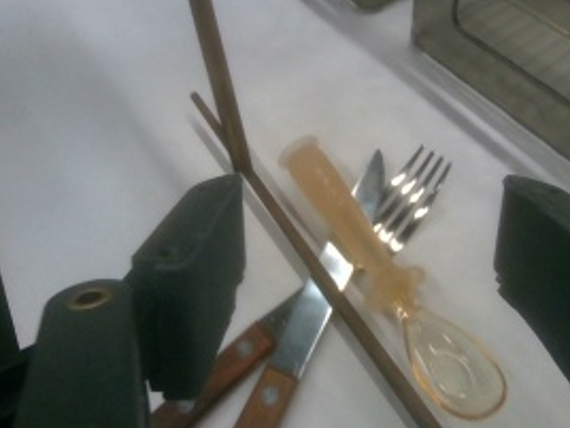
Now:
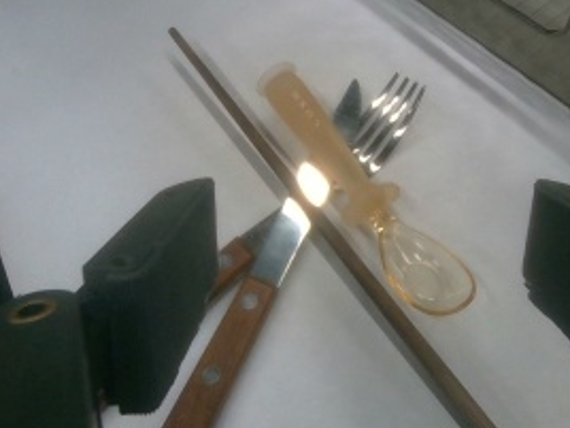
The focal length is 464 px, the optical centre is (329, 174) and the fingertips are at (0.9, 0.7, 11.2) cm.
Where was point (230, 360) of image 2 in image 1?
out of view
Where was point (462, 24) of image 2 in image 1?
[486, 90]
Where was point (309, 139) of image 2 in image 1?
[332, 217]
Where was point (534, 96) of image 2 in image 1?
[562, 168]
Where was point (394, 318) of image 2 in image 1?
[418, 413]
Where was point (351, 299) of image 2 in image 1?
[375, 392]
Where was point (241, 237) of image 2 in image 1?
[261, 321]
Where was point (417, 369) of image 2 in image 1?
out of view
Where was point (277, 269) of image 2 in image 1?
[298, 357]
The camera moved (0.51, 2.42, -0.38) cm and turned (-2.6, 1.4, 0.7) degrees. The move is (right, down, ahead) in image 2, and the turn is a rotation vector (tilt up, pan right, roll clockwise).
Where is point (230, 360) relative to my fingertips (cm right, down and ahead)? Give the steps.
Same point in image 1: out of view, so can't triangulate
Estimated depth ≈ 15.8 cm
Right of the camera = (x - centre x) * depth / focal length = (230 - 329) * 15.8 / 464 = -3.4 cm
Down from the camera = (y - centre y) * depth / focal length = (360 - 174) * 15.8 / 464 = 6.3 cm
From the fingertips = (right, down, depth) - fingertips = (-3.4, 6.3, 15.8) - (0.9, 0.7, 11.2) = (-4.3, 5.6, 4.6) cm
Between the fingers? no
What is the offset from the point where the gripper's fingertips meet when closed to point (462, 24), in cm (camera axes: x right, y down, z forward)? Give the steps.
Same point in image 1: (486, 90)
Lens distortion: small
Without the rotation = (486, 90) rotated by (2.6, -1.4, -0.7) degrees = (474, 67)
Parallax in y = 67 - 24 = 43 px
Pixels from centre = 67 - 174 = -107 px
Depth = (focal length * move down - pixels from centre * move ahead) / parallax = (464 * 2.42 - (-107) * (-0.38)) / 43 = (1122.88 - 40.66) / 43 = 1082.22 / 43 = 25.2 cm
Right of the camera = (x - centre x) * depth / focal length = (462 - 329) * 25.2 / 464 = 7.2 cm
Down from the camera = (y - centre y) * depth / focal length = (24 - 174) * 25.2 / 464 = -8.1 cm
From the fingertips = (right, down, depth) - fingertips = (7.2, -8.1, 25.2) - (0.9, 0.7, 11.2) = (6.3, -8.8, 14.0) cm
Between the fingers? no
